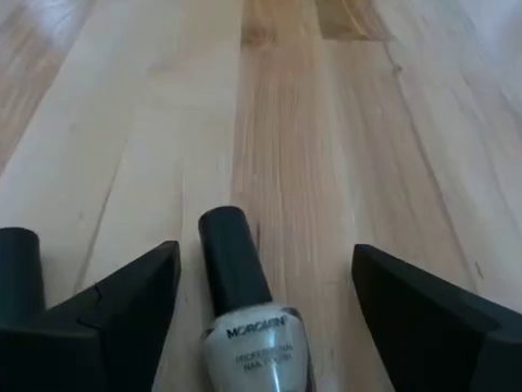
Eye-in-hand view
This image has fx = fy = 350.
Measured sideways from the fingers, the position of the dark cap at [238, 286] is 0.9 cm to the left.
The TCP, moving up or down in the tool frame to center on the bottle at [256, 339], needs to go 0.6 cm down.
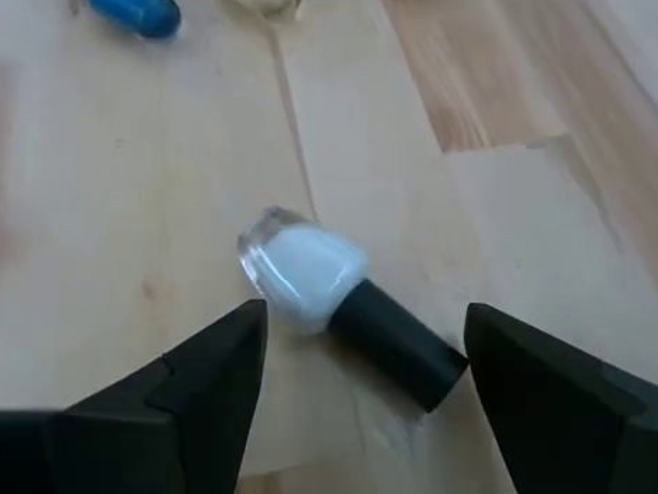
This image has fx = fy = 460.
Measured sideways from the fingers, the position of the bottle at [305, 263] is 1.5 cm to the left.
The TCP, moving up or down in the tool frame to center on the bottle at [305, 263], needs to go 1.1 cm up.
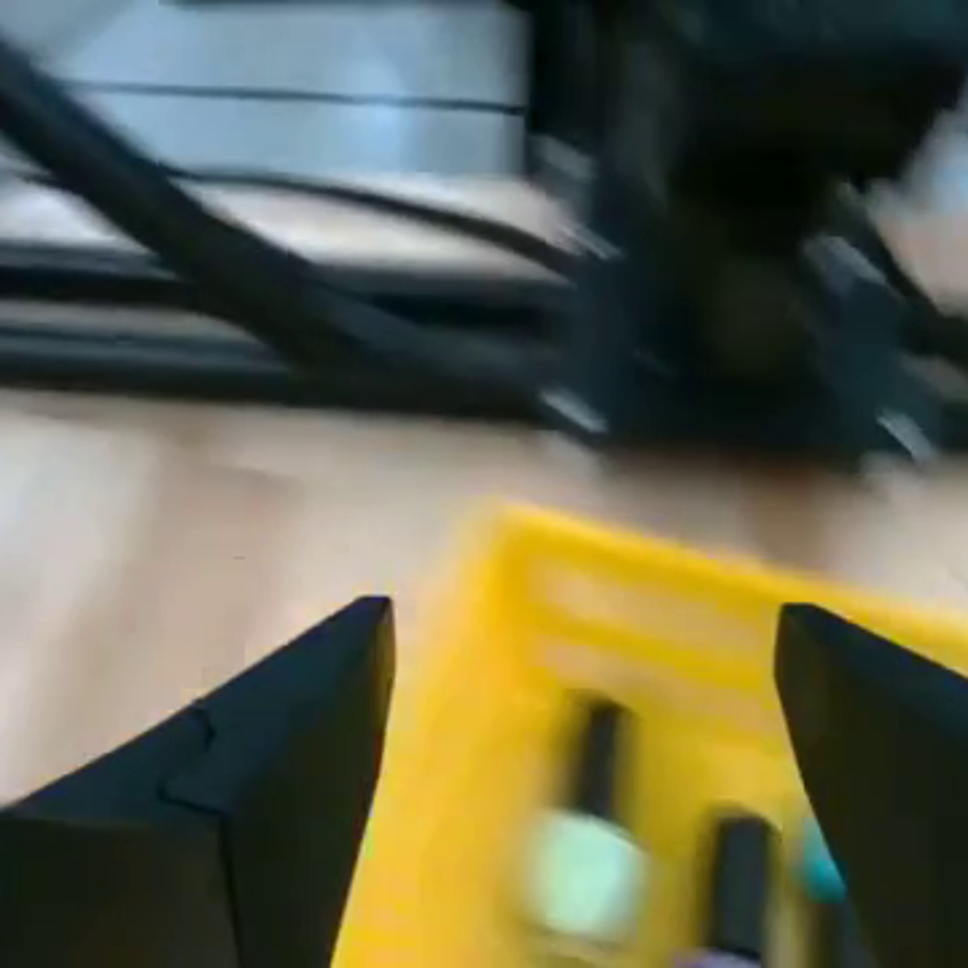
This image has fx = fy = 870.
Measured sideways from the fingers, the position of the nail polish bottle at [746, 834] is 4.5 cm to the right.
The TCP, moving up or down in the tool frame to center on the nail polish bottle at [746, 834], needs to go 8.9 cm down.
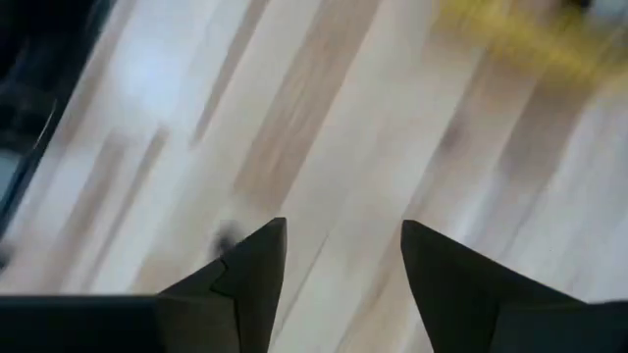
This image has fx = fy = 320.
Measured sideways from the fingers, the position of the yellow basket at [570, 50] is 17.2 cm to the right.
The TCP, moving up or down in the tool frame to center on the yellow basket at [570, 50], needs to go 6.2 cm up.
